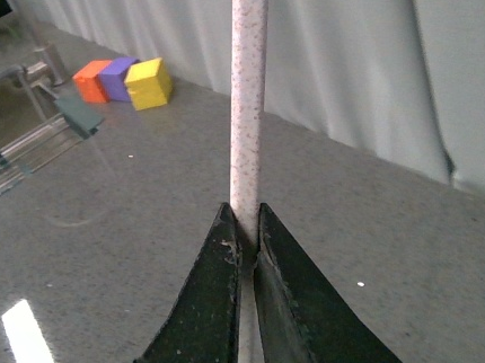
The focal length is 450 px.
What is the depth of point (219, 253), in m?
0.080
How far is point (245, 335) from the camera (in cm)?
9.9
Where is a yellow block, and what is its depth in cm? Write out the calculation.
Position in the image: (148, 82)
Edge pixels: (143, 62), (154, 106)
Size in pixels = √((154 - 143)² + (106 - 62)²) = 45 px
Real size ≈ 8.0 cm
Distance = focal length · real size / size in pixels = 450 · 8.0 / 45 = 80.0 cm
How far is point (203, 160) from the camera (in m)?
0.617
